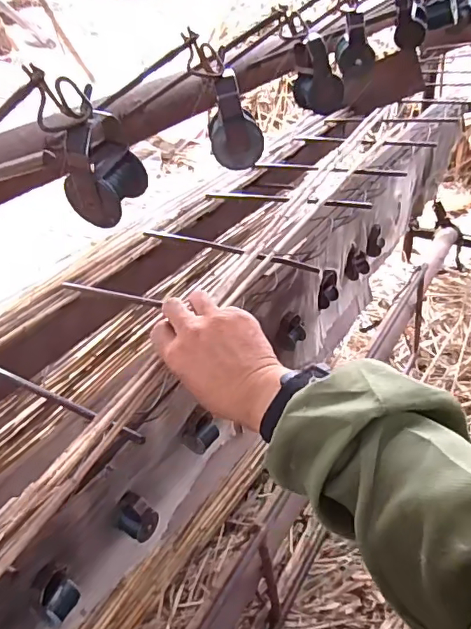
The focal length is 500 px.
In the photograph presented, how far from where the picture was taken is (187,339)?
0.395 m

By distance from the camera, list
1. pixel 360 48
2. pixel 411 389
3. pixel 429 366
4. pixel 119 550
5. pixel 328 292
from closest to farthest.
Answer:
pixel 411 389 < pixel 360 48 < pixel 119 550 < pixel 328 292 < pixel 429 366

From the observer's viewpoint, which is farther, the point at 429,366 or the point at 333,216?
the point at 429,366

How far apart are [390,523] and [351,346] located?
164.7 centimetres

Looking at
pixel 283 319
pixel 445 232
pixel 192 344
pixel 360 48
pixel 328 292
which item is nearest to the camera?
pixel 192 344

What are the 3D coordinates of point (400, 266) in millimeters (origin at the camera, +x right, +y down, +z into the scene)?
(729, -213, 2226)

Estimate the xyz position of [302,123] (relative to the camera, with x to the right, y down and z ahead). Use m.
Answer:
(0.167, -0.479, 1.261)

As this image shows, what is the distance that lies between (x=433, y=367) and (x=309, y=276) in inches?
34.74

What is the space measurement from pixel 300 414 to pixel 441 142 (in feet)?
5.591

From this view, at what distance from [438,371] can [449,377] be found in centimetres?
4.4

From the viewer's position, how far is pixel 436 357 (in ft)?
5.722

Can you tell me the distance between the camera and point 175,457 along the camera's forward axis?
2.801 feet

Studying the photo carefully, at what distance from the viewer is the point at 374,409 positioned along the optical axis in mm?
293

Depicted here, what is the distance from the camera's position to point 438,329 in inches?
73.71

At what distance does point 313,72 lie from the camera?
0.538m

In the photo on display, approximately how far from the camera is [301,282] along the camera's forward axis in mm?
1024

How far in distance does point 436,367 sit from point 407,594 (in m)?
1.544

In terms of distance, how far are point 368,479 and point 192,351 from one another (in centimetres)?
16.4

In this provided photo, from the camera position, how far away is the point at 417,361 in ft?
5.741

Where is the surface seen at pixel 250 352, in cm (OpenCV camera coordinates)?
(1.2, 2.9, 38.8)

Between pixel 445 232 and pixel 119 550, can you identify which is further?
pixel 445 232

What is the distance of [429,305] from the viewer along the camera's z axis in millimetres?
1946

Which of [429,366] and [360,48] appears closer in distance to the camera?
[360,48]
